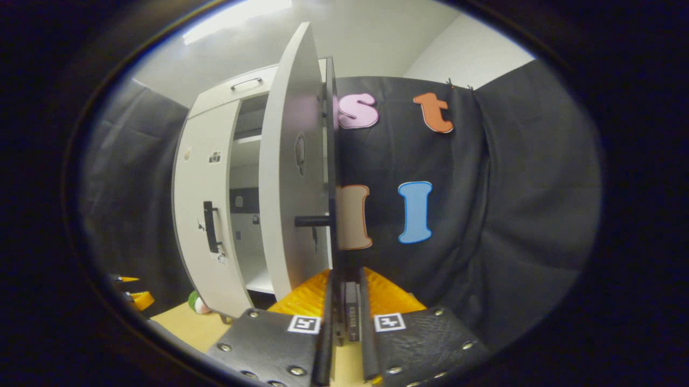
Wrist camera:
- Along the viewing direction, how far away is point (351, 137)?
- 68.9 cm.
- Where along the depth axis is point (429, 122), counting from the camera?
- 67.9 cm.
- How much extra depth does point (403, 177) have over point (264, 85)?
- 35.4 cm.
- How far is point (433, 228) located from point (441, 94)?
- 81.8 cm.
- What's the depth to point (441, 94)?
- 68.2 cm.
